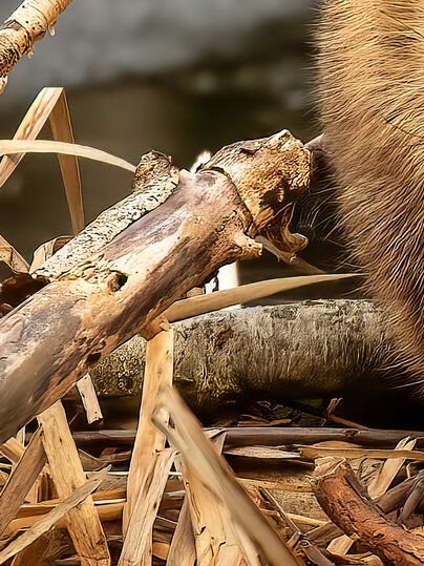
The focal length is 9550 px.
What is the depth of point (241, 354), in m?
3.246
